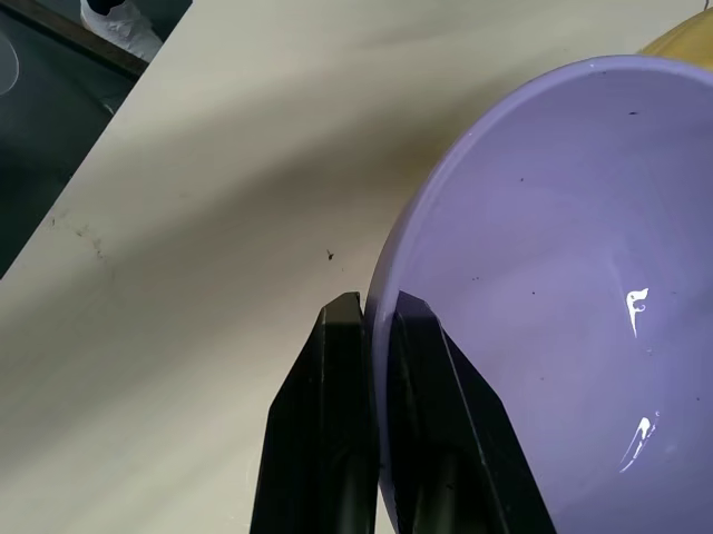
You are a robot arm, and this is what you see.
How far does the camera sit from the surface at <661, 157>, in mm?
Estimated at 123 millimeters.

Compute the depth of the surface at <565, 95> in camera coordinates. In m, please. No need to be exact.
About 0.09 meters.

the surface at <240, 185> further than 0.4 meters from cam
No.

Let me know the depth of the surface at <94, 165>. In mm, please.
Roughly 236 millimeters from the viewpoint.

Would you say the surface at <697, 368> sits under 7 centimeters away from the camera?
No.

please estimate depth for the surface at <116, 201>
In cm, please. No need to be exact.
I'd estimate 24 centimeters.

